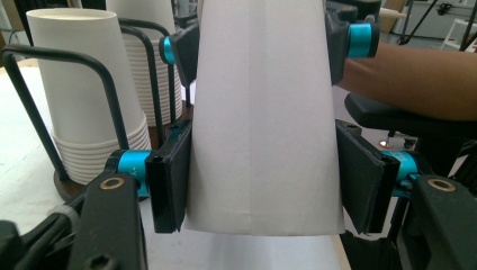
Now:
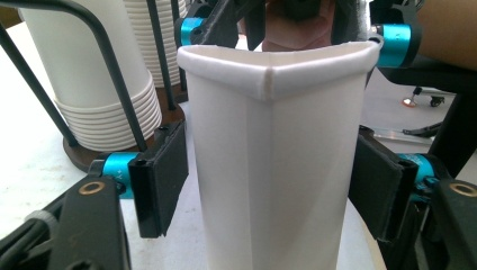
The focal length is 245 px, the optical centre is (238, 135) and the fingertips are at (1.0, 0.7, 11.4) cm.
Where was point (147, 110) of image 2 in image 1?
[140, 147]
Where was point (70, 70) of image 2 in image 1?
[73, 110]
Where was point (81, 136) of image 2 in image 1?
[73, 171]
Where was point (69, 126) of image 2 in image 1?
[62, 160]
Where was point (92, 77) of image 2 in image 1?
[93, 116]
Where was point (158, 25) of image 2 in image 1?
[154, 72]
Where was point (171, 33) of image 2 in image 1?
[165, 78]
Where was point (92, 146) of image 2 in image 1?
[83, 181]
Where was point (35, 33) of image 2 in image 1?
[47, 78]
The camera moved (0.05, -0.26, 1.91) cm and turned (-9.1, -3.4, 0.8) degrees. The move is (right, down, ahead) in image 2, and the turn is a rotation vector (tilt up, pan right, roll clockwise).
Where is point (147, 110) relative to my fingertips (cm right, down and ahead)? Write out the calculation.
Same point in image 1: (140, 147)
Lens distortion: small
Without the rotation = (140, 147) rotated by (9.1, 3.4, -0.8) degrees = (156, 109)
Parallax in x = 156 - 147 = 9 px, too small to triangulate
Depth: about 20.4 cm
Right of the camera = (x - centre x) * depth / focal length = (147 - 238) * 20.4 / 245 = -7.6 cm
Down from the camera = (y - centre y) * depth / focal length = (110 - 135) * 20.4 / 245 = -2.1 cm
Offset = (right, down, depth) - fingertips = (-7.6, -2.1, 20.4) - (1.0, 0.7, 11.4) = (-8.6, -2.8, 9.0) cm
Would closing now pinch that exact spot? no
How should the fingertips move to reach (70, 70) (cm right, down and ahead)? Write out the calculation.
Same point in image 1: (73, 110)
Lens distortion: small
Without the rotation = (73, 110) rotated by (9.1, 3.4, -0.8) degrees = (89, 74)
Parallax in x = 89 - 70 = 19 px
Pixels from centre = 89 - 238 = -149 px
Depth = (focal length * move right - pixels from centre * move ahead) / parallax = (245 * 0.05 - (-149) * 1.91) / 19 = (12.25 - (-284.59)) / 19 = 296.84 / 19 = 15.6 cm
Right of the camera = (x - centre x) * depth / focal length = (70 - 238) * 15.6 / 245 = -10.7 cm
Down from the camera = (y - centre y) * depth / focal length = (70 - 135) * 15.6 / 245 = -4.1 cm
Offset = (right, down, depth) - fingertips = (-10.7, -4.1, 15.6) - (1.0, 0.7, 11.4) = (-11.7, -4.8, 4.2) cm
Would closing now pinch that exact spot? no
